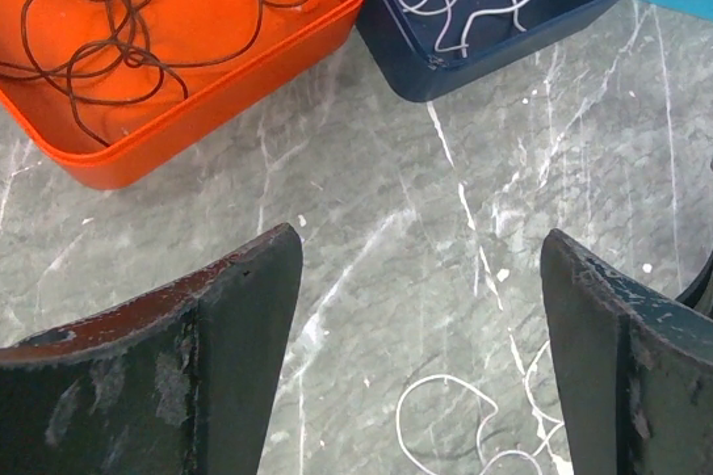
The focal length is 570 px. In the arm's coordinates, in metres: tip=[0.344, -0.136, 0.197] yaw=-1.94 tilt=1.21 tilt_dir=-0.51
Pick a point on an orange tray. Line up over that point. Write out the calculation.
Orange tray: pixel (201, 15)
Where the gripper would land: (318, 291)
Gap right in the image: about -0.081 m
Gap up in the image: about 0.155 m
Image right, in the arm's axes = (cos(yaw), sin(yaw)) = (cos(-1.94), sin(-1.94)) = (-0.361, -0.933)
Image up, in the arm's axes = (-sin(yaw), cos(yaw)) = (0.933, -0.361)
Move = gap right * image right + gap up * image up = -0.081 * (-0.361, -0.933) + 0.155 * (0.933, -0.361) = (0.174, 0.020) m
Goal = tip + move = (0.344, -0.136) + (0.174, 0.020) = (0.518, -0.116) m
Distance to move = sqrt(0.174^2 + 0.020^2) = 0.175 m
Lined up before the move (within 0.02 m)? 0.175 >= 0.02, so no
